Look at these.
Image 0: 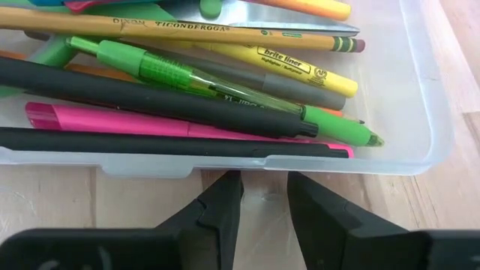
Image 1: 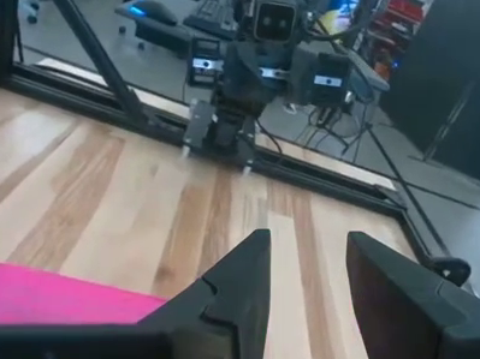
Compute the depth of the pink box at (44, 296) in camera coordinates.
289 mm
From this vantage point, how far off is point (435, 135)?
3823 mm
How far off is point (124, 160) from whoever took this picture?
585 mm
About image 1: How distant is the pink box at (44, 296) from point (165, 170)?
326 mm
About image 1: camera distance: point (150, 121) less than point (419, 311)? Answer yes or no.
No
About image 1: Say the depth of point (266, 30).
442 mm
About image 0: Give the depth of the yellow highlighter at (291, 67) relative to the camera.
119 mm
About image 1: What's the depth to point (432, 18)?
4117 mm
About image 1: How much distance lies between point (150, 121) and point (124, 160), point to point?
109 mm
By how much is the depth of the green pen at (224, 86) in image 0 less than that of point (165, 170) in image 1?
494 mm
